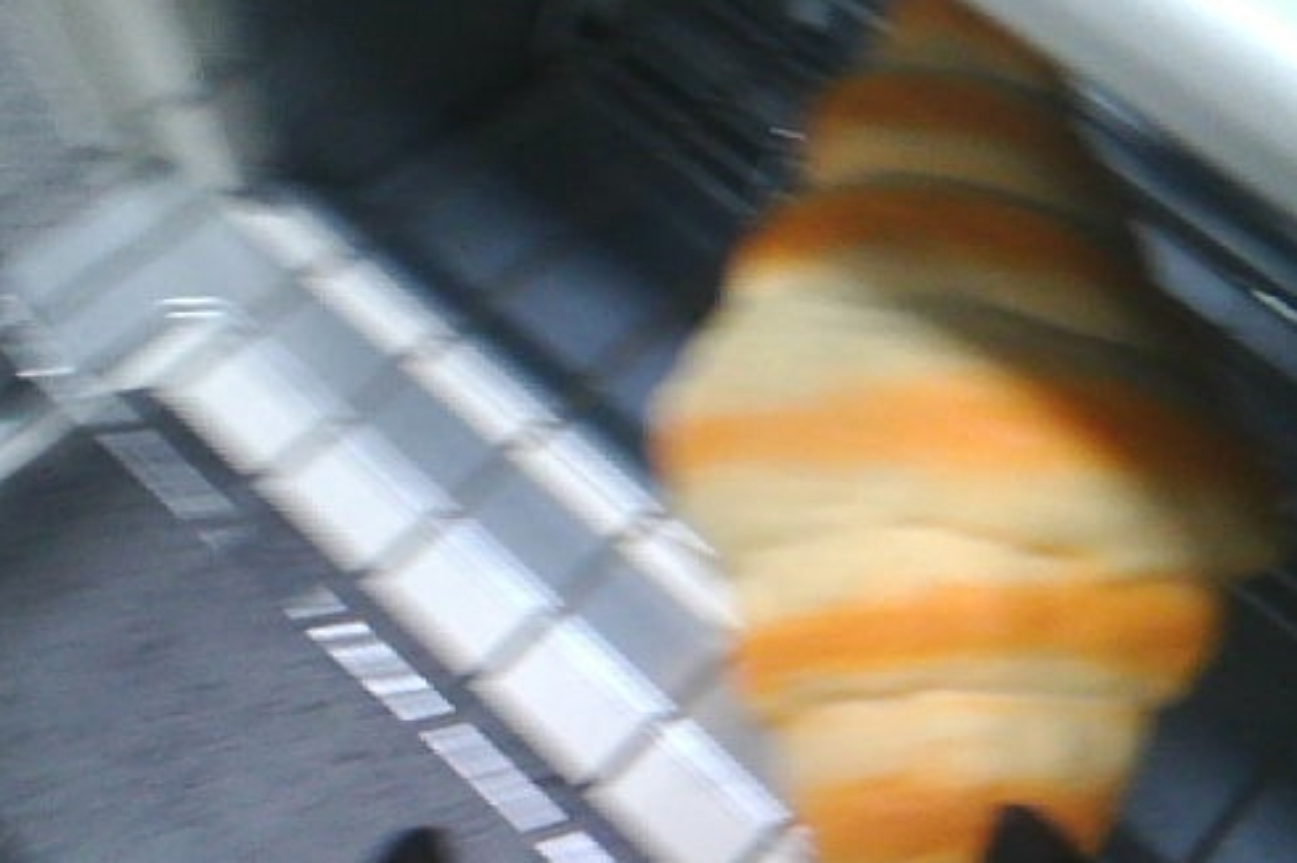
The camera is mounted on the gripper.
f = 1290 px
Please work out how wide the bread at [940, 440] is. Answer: about 2.7 in
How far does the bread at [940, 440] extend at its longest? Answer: about 4.4 in
